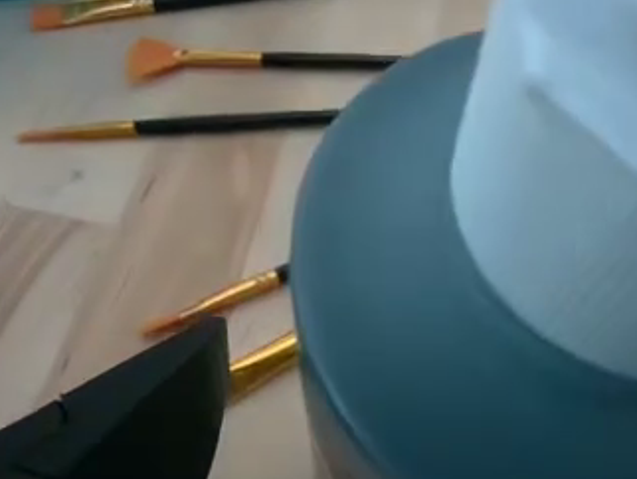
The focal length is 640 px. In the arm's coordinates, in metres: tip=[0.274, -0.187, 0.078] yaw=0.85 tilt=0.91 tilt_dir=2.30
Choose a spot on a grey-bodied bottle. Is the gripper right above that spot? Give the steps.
Grey-bodied bottle: at (612, 390)
Spot straight below the gripper: (358, 447)
Gap right in the picture ≈ 0.005 m
Gap up in the picture ≈ -0.024 m, ignoring height (the point only appears above the landing spot because of the viewpoint)
Picture right, in the arm's axes = (cos(yaw), sin(yaw)) = (cos(0.85), sin(0.85)) = (0.660, 0.751)
Picture up, in the arm's axes = (-sin(yaw), cos(yaw)) = (-0.751, 0.660)
Move = gap right × picture right + gap up × picture up = 0.005 × (0.660, 0.751) + (-0.024) × (-0.751, 0.660) = (0.021, -0.012) m
New position = tip + move = (0.274, -0.187) + (0.021, -0.012) = (0.295, -0.199) m
Length of the move = √(0.021² + (-0.012)²) = 0.024 m
Lined up (within 0.02 m)? 0.024 ≥ 0.02, so no
